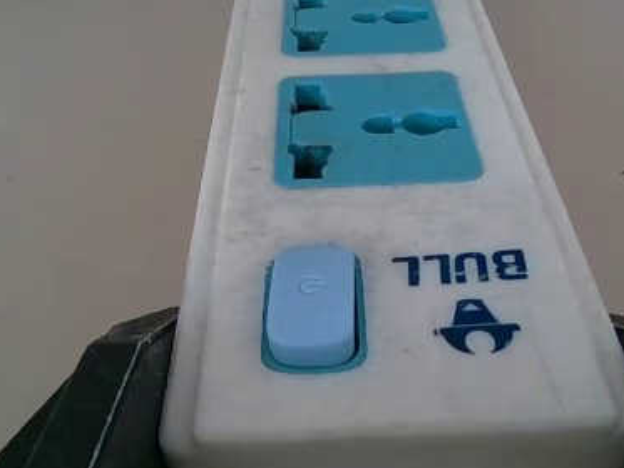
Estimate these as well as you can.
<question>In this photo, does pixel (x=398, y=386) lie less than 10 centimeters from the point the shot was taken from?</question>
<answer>yep</answer>
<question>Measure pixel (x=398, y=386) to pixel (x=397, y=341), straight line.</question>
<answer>About 6 millimeters apart.</answer>
